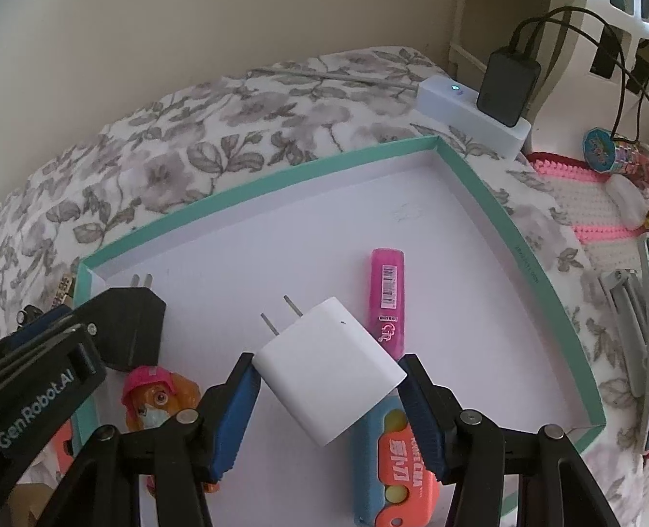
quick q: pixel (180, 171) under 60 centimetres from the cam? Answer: yes
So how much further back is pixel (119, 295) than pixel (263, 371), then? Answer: by 5.4 centimetres
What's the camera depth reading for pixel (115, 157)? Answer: It's roughly 27.9 centimetres from the lens.
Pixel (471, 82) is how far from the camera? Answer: It's roughly 37.5 centimetres from the lens.
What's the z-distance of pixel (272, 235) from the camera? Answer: Looks like 19.6 centimetres.
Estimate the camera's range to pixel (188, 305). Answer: Roughly 17.7 centimetres from the viewpoint.
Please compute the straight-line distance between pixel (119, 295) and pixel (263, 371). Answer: They're about 12.2 centimetres apart.
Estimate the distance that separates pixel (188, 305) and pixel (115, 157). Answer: Estimated: 25.0 centimetres.
